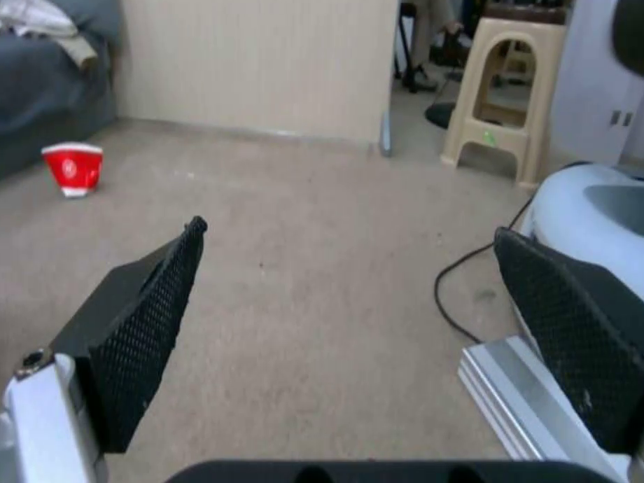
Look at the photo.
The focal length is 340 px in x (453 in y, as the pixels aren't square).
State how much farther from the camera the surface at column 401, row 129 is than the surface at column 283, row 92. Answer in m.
Around 0.23 m.

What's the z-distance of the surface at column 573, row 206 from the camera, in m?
Around 0.56 m.

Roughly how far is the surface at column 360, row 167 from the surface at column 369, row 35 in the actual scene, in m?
Around 0.41 m.

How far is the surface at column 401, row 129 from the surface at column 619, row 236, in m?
Around 1.26 m.

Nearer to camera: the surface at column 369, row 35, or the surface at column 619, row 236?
The surface at column 619, row 236.

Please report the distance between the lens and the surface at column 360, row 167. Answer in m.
Around 1.27 m.

